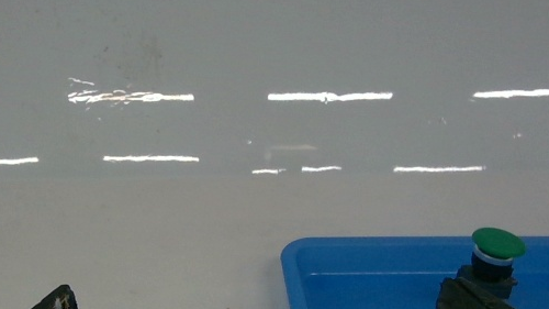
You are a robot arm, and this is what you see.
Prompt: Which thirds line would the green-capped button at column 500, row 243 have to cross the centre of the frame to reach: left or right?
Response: Left

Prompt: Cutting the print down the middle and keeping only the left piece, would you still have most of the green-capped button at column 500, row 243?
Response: No

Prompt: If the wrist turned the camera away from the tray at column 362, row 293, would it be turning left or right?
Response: Left

